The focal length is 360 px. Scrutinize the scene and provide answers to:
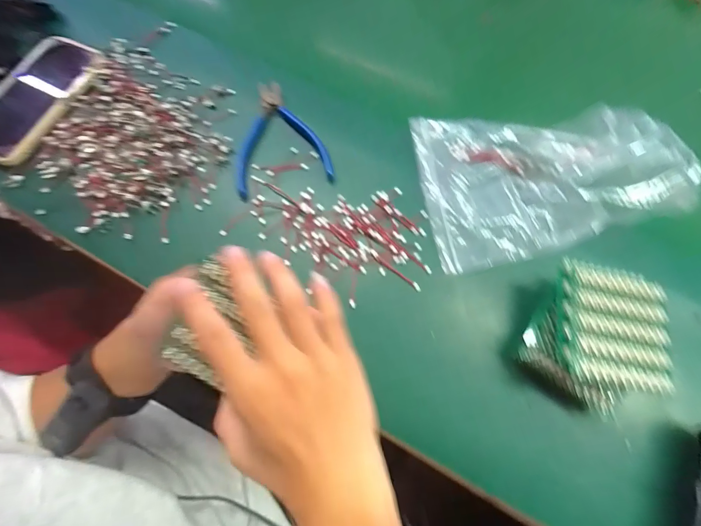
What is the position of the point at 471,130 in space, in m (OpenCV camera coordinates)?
(0.130, -0.143, 0.389)

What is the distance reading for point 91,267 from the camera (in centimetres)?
70.9

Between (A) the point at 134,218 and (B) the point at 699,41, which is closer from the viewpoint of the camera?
(A) the point at 134,218

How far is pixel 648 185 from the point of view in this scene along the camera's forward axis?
0.319 m

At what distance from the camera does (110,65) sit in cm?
43.4

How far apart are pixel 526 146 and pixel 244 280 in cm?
30.8

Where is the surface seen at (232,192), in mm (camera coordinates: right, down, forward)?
(-127, -75, 388)

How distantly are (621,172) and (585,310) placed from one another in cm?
13.5

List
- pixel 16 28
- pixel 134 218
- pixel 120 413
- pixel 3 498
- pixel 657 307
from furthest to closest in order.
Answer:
pixel 16 28, pixel 134 218, pixel 120 413, pixel 657 307, pixel 3 498

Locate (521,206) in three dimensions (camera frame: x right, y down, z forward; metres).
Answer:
(0.169, -0.056, 0.359)

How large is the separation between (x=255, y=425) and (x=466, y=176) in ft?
1.023

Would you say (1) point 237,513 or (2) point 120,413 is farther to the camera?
(1) point 237,513

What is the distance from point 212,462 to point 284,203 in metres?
0.306

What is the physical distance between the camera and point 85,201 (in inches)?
15.01

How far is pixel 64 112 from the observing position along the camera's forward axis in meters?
0.423

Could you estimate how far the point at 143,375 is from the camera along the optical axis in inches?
12.25

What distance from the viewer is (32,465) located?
27.3cm

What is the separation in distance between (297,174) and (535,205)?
250 millimetres

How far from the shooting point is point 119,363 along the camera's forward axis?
314mm

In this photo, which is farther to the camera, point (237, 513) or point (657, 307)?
point (237, 513)

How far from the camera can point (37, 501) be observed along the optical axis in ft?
0.857

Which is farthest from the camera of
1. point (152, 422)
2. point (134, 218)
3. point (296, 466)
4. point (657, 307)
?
point (152, 422)

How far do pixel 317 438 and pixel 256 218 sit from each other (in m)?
0.242
